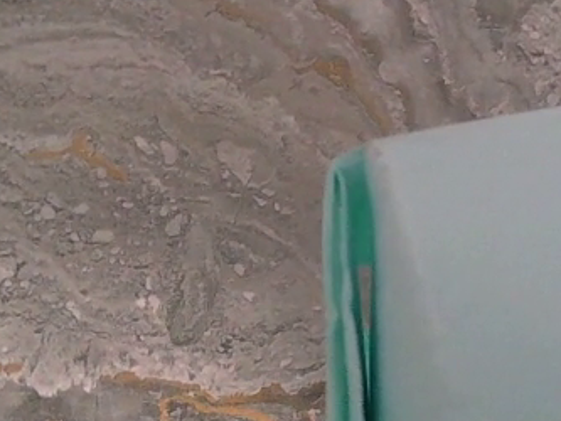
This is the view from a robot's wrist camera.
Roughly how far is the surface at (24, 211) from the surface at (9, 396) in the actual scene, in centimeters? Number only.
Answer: 4.0
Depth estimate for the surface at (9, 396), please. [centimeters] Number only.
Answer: 15.1
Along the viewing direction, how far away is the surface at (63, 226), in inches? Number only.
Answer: 6.1
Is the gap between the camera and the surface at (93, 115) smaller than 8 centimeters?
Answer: no
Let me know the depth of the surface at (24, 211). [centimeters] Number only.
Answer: 15.2
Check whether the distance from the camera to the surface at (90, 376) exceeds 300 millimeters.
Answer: no
